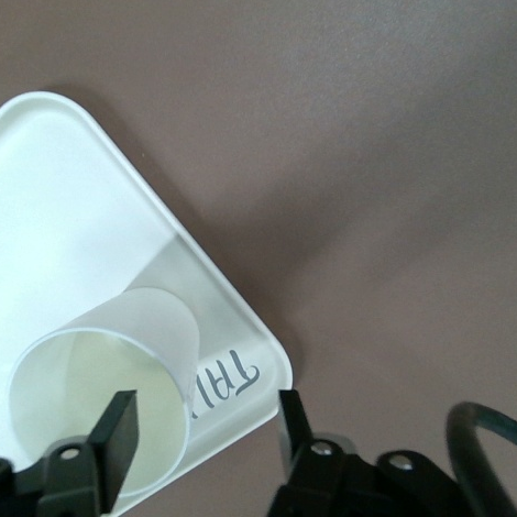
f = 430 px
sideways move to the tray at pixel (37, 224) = Left: 9.9 cm.
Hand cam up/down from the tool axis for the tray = Up.
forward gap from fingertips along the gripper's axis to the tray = 8.4 cm.
